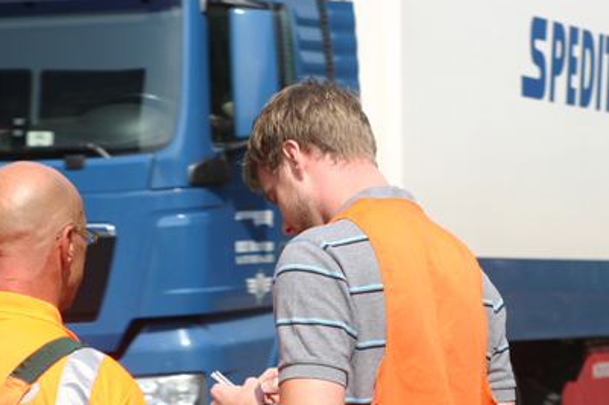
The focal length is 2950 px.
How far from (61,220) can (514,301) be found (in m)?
11.7

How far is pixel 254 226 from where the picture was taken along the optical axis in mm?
13357

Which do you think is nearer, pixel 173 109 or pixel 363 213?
pixel 363 213

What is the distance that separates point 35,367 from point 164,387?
7719 millimetres

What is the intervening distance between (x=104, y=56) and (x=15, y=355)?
26.9ft

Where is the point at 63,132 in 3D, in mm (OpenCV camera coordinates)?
(-1070, -310, 13066)

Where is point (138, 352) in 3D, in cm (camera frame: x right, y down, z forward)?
(-71, 64, 1263)

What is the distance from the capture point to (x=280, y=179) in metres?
5.84

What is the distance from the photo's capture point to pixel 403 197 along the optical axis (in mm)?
5815

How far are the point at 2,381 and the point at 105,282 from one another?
7799 millimetres

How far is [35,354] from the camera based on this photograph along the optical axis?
4962mm

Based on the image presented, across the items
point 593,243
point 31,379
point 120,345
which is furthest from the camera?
point 593,243

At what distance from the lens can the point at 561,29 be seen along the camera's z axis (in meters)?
18.2

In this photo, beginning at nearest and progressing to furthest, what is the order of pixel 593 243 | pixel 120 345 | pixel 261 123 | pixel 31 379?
pixel 31 379 → pixel 261 123 → pixel 120 345 → pixel 593 243

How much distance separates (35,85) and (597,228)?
6.55m

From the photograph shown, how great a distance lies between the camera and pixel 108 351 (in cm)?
1278

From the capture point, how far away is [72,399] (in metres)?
4.88

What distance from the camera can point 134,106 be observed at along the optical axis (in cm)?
1300

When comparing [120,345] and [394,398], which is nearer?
[394,398]

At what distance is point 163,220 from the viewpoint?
12.7 m

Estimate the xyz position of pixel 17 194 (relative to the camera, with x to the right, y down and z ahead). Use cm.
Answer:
(-51, -1, 526)

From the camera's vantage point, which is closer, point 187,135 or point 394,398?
point 394,398

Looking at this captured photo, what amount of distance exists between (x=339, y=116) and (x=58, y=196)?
0.68m
